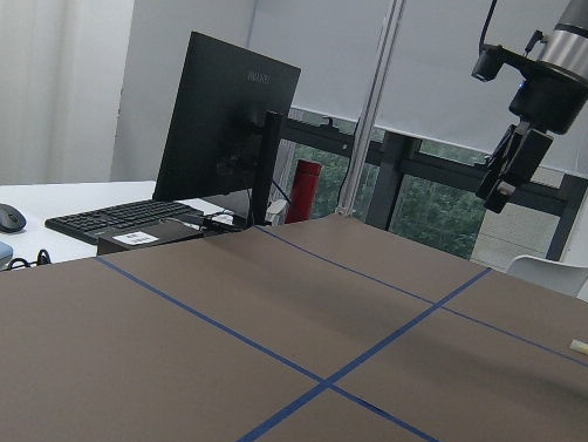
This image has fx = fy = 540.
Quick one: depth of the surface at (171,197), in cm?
About 105.7 cm
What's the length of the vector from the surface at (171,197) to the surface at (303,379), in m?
About 0.578 m
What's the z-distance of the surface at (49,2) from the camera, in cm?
About 232.2 cm
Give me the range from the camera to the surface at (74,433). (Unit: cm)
About 41.8 cm
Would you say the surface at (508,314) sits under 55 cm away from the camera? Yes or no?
No
